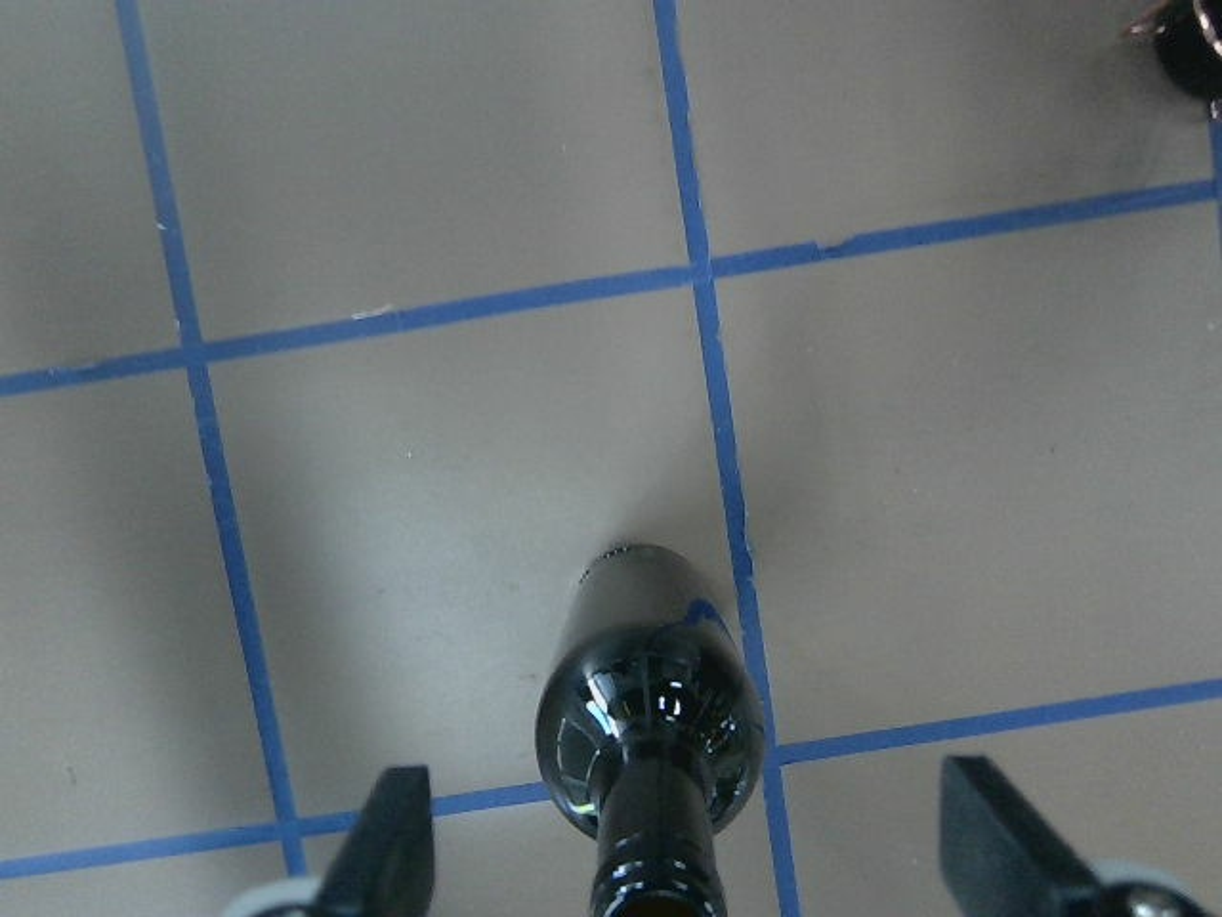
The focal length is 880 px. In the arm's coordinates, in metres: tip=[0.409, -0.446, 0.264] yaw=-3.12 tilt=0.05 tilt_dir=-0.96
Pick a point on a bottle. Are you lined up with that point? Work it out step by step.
Bottle: pixel (650, 698)
Going straight down, the gripper lands at: (666, 633)
Error right in the image ≈ -0.005 m
Error up in the image ≈ -0.015 m
Image right, in the arm's axes = (cos(yaw), sin(yaw)) = (cos(-3.12), sin(-3.12)) = (-1.000, -0.022)
Image up, in the arm's axes = (-sin(yaw), cos(yaw)) = (0.022, -1.000)
Move = error right × image right + error up × image up = -0.005 × (-1.000, -0.022) + (-0.015) × (0.022, -1.000) = (0.005, 0.015) m
New position = tip + move = (0.409, -0.446) + (0.005, 0.015) = (0.414, -0.431) m
Distance to move = √(0.005² + 0.015²) = 0.016 m
Lined up (within 0.02 m)? 0.016 < 0.02, so yes
